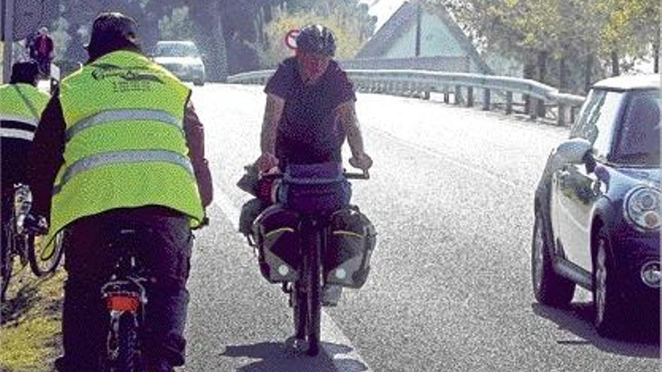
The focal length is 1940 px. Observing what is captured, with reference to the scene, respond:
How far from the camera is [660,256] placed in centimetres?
1120

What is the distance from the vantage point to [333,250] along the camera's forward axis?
35.3 feet

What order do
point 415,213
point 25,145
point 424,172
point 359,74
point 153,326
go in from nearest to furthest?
1. point 153,326
2. point 25,145
3. point 415,213
4. point 424,172
5. point 359,74

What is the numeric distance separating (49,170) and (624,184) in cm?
482

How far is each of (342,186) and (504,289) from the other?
143 inches

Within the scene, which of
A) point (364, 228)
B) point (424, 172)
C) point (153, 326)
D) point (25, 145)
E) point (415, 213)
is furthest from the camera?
point (424, 172)

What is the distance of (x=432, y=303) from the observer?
13.4 m

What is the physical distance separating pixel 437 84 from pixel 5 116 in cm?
4273

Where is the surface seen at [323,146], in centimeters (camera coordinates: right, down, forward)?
(-4, -22, 1087)

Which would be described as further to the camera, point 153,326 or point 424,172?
point 424,172

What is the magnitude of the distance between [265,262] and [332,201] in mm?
569

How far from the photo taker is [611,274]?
1132 cm

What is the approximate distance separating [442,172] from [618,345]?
49.8 feet

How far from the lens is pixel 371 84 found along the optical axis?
72.7m

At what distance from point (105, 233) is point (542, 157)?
21.8 metres

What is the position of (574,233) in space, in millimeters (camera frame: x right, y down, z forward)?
(1556, 303, 12391)

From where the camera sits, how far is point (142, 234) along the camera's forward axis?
729 centimetres

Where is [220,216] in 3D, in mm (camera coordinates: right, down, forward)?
(-1151, 322, 20234)

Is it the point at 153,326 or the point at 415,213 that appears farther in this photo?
the point at 415,213

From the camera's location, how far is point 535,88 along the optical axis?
141ft

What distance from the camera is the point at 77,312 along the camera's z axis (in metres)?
7.46

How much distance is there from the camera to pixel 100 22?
7863 mm

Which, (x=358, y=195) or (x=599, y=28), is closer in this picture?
(x=358, y=195)
